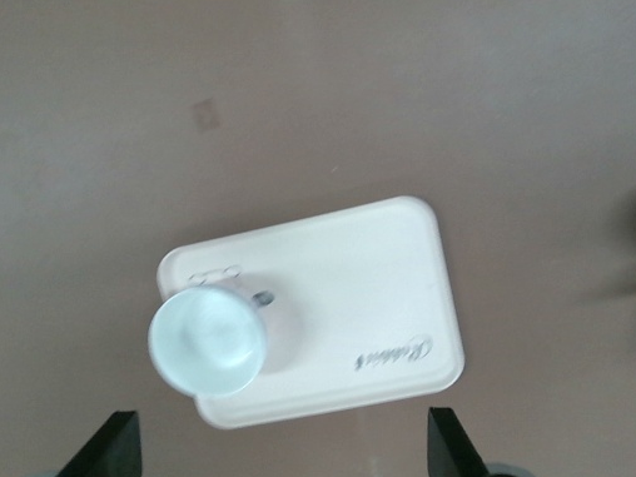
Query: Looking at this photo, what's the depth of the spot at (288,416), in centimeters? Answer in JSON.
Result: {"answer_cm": 56.6}
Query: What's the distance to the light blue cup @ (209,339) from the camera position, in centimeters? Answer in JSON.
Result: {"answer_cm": 54.0}
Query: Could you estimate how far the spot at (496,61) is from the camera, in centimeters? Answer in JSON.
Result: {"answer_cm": 47.2}
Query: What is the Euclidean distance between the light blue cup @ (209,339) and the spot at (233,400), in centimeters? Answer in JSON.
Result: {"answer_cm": 8.4}
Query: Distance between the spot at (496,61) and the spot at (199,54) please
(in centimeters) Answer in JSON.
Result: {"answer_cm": 29.7}
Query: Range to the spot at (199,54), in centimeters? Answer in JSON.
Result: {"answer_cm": 49.4}
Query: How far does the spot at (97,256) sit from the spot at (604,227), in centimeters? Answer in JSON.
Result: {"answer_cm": 54.7}
